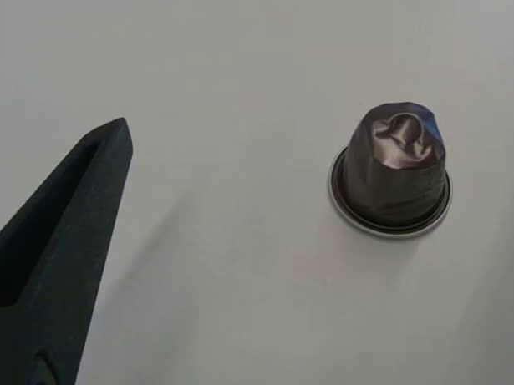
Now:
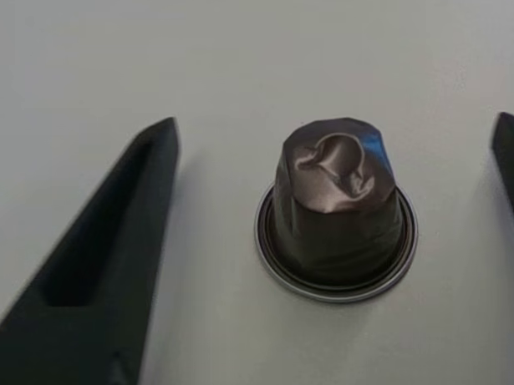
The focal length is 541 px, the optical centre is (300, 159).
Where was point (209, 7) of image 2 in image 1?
[276, 0]
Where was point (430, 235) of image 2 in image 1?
[460, 193]
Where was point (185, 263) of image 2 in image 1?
[272, 205]
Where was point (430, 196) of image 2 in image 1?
[460, 165]
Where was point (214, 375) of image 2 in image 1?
[299, 286]
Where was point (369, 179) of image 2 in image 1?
[428, 146]
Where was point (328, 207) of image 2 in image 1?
[397, 165]
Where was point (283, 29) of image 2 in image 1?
[340, 24]
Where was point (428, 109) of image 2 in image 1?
[459, 97]
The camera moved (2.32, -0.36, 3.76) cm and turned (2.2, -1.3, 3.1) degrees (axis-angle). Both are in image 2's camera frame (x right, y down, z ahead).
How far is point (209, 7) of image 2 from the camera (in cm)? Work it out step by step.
Same point in image 1: (276, 0)
Lens distortion: small
Corrected for the turn = (276, 0) rotated by (-2.2, 1.3, -3.1) degrees = (281, 24)
Parallax in x = 281 - 209 = 72 px
Pixels from centre = 281 - 300 = -19 px
Depth = (focal length * move right - pixels from centre * move ahead) / parallax = (541 * 2.32 - (-19) * 3.76) / 72 = (1255.12 - (-71.44)) / 72 = 1326.56 / 72 = 18.4 cm
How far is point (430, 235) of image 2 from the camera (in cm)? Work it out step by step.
Same point in image 1: (460, 193)
Lens distortion: small
Corrected for the turn = (460, 193) rotated by (-2.2, 1.3, -3.1) degrees = (476, 205)
Parallax in x = 476 - 430 = 46 px
Pixels from centre = 476 - 300 = 176 px
Depth = (focal length * move right - pixels from centre * move ahead) / parallax = (541 * 2.32 - 176 * 3.76) / 46 = (1255.12 - 661.76) / 46 = 593.36 / 46 = 12.9 cm
